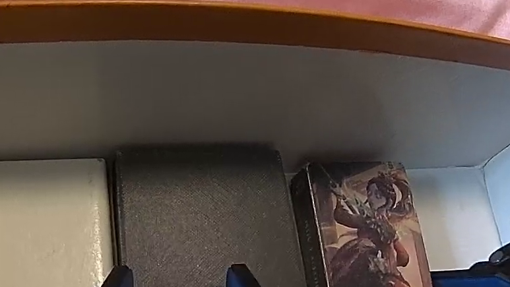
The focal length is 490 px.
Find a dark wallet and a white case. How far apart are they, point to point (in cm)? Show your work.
Dark wallet: pixel (206, 227), depth ≈ 19.0 cm
White case: pixel (34, 220), depth ≈ 18.2 cm
Gap across the image ≈ 6.6 cm
Depth gap = 19.0 - 18.2 = 0.8 cm
Total distance = √(gap across the image² + depth gap²) = √(6.6² + 0.8²) = 6.6 cm
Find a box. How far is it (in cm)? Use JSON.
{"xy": [373, 28], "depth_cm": 14.6}
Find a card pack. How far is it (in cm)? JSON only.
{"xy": [370, 239], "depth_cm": 20.6}
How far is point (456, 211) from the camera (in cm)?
25.4
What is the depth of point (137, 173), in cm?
19.6
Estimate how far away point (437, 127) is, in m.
0.215
